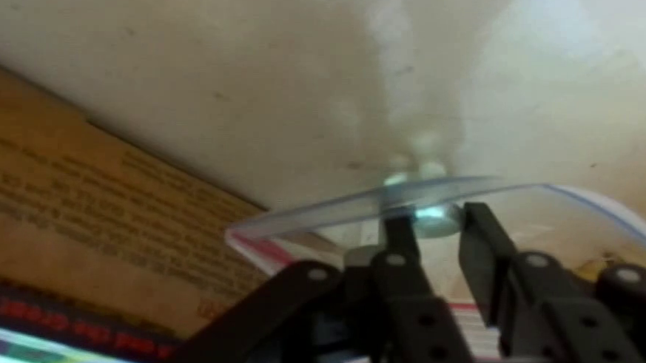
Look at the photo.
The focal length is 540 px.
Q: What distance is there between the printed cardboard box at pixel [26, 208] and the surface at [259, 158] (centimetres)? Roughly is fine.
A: Best guess: 7 cm.
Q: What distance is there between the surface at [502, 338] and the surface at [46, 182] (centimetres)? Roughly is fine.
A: Best guess: 11 cm.
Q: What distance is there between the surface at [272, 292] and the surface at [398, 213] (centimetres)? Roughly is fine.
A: Best guess: 6 cm.
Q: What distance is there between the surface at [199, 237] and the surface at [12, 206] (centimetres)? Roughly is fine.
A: Best guess: 5 cm.
